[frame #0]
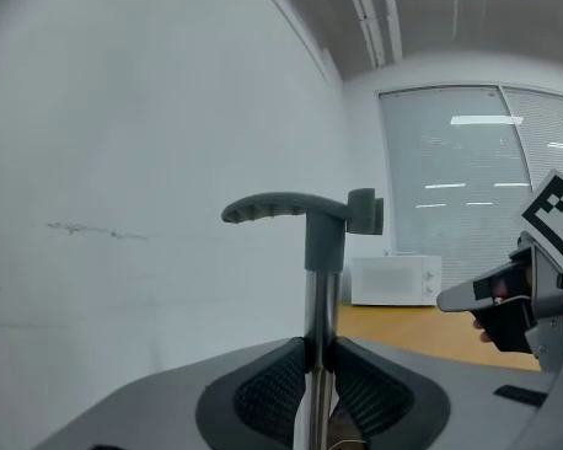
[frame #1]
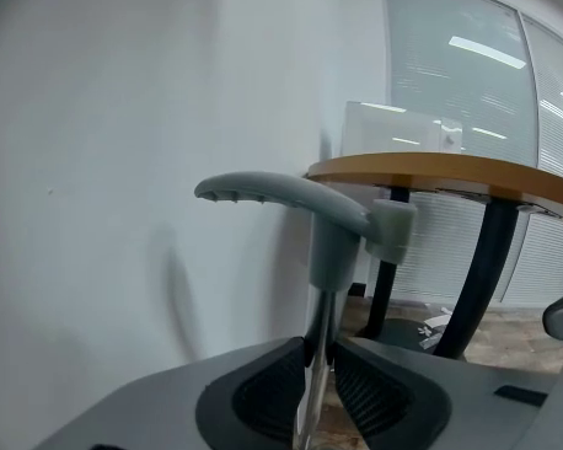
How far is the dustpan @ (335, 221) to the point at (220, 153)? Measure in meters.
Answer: It comes to 0.164 meters.
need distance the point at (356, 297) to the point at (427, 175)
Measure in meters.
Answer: That's roughly 1.052 meters.
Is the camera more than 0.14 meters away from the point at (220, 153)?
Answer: Yes.
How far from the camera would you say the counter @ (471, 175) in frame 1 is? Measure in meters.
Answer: 0.113 meters.
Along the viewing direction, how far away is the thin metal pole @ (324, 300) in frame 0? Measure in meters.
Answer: Estimated at 0.090 meters.
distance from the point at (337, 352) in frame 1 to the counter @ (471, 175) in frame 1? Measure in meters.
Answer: They're about 0.188 meters apart.
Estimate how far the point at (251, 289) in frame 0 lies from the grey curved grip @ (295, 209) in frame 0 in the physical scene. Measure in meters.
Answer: That's roughly 0.357 meters.
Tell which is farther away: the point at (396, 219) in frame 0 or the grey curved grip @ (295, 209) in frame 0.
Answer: The point at (396, 219) in frame 0 is deeper.
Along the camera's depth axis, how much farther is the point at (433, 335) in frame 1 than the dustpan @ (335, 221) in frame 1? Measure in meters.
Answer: Around 0.548 meters deeper.
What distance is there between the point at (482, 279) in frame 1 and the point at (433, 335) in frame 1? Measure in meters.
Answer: About 0.689 meters, straight-line.
